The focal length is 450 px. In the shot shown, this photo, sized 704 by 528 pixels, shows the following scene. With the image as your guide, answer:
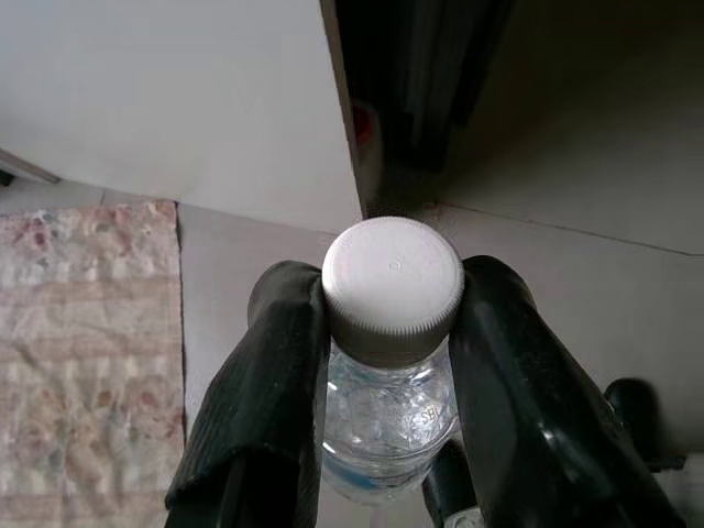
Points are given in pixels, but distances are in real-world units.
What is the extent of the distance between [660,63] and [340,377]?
3.511 ft

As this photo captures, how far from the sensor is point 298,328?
0.068 meters

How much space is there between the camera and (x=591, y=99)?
2.811 feet

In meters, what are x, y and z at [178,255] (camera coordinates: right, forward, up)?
(-0.308, 0.779, 0.011)

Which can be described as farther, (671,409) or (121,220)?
(121,220)

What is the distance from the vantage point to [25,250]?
2.637 feet

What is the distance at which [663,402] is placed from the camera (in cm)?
66.2

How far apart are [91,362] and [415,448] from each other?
2.625 ft

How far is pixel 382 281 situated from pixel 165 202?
797mm

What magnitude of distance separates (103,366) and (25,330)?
0.535ft

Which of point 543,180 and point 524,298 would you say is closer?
point 524,298

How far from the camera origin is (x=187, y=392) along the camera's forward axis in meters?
0.737

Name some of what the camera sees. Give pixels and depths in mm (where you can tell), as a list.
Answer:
- clear water bottle [385, 425]
- patterned rug [76, 329]: 772 mm
- white cap [392, 281]: 84 mm

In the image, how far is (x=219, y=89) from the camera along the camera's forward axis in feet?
1.006

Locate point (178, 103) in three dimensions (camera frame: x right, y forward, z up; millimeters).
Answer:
(-138, 347, 124)

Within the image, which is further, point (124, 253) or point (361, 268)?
point (124, 253)

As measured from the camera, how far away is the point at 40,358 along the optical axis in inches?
30.23

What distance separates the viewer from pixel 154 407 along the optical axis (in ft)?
2.417
